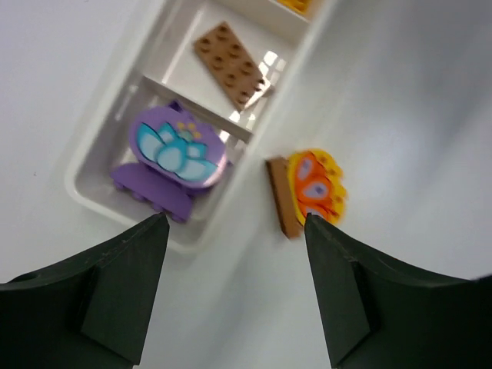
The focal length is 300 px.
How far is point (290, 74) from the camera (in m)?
0.188
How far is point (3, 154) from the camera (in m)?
0.236
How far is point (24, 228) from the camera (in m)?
0.239
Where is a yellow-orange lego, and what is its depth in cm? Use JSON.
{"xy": [310, 192], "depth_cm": 22.4}
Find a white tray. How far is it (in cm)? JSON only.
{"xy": [181, 65], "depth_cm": 23.8}
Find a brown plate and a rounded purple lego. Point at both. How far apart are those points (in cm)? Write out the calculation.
Brown plate: pixel (230, 65), depth ≈ 23.1 cm
Rounded purple lego: pixel (173, 151), depth ≈ 18.4 cm
Difference across the image ≈ 7.8 cm
Depth difference = 23.1 - 18.4 = 4.7 cm
Distance = √(difference across the image² + depth difference²) = √(7.8² + 4.7²) = 9.1 cm
